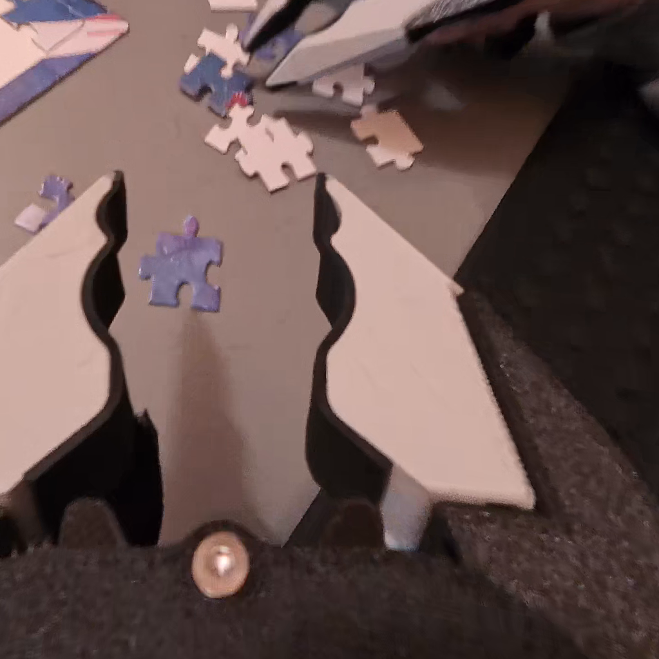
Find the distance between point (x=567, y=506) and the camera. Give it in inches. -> Somewhere near 2.8 in.
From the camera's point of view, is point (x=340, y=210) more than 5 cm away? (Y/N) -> Y
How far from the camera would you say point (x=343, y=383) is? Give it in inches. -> Estimated at 3.1 in.
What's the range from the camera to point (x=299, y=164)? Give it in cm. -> Its depth is about 23.5 cm.
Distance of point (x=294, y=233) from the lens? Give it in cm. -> Point (x=294, y=233) sits about 22.5 cm away.
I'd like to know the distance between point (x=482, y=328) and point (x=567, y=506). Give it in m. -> 0.029 m
